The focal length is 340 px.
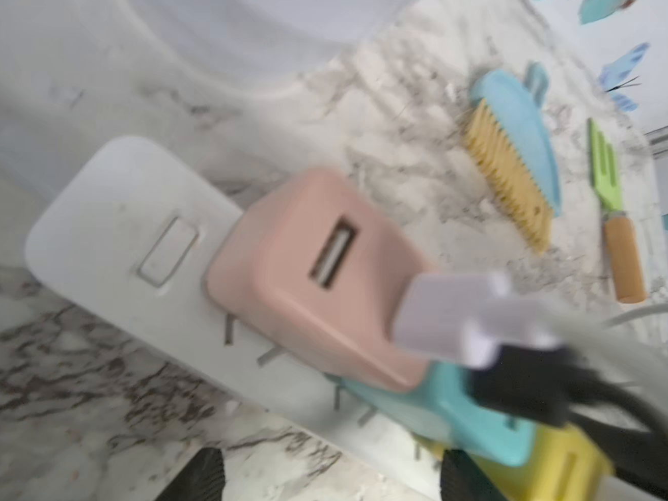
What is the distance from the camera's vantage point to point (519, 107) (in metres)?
0.274

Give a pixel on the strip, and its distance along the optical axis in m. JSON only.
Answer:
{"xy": [131, 232], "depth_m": 0.099}

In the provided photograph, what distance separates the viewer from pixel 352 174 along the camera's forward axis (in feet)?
0.549

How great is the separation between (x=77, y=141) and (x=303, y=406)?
11.0 cm

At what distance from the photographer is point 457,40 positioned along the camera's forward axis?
246 mm

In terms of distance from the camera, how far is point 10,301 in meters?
0.088

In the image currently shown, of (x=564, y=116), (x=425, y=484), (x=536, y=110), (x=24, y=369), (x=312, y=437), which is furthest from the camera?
(x=564, y=116)

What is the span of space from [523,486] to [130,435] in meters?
0.112

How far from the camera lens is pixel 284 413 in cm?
12.2

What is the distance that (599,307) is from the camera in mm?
324

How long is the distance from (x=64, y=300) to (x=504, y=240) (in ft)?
0.803

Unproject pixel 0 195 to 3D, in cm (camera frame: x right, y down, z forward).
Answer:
(-8.9, -1.4, 9.1)

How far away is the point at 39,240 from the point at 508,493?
0.466 ft

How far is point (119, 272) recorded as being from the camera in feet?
0.319

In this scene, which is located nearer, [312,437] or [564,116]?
[312,437]

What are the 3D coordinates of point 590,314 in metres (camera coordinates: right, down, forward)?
(0.230, 0.055, 0.309)

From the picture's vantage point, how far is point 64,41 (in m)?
0.106

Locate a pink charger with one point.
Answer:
(275,301)

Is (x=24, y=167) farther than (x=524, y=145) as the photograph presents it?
No
